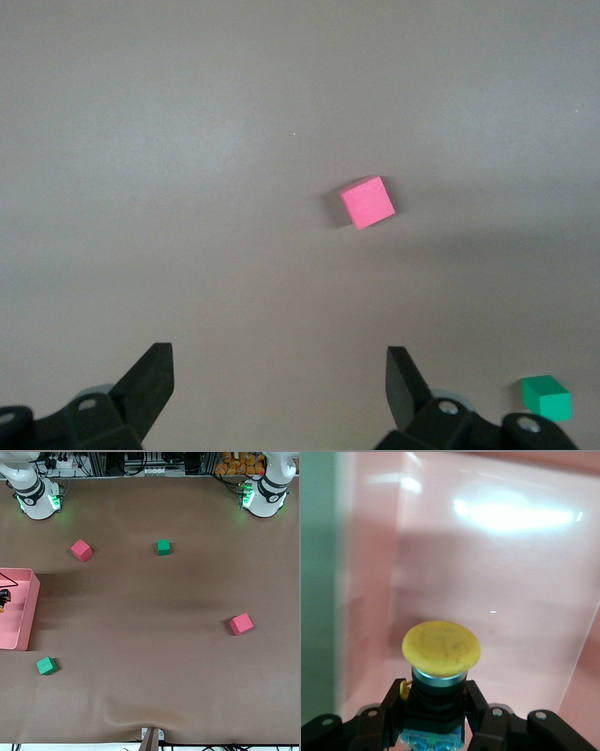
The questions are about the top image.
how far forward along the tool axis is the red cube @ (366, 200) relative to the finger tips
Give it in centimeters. ~37.0 cm
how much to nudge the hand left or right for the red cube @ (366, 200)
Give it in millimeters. Right by 101 mm
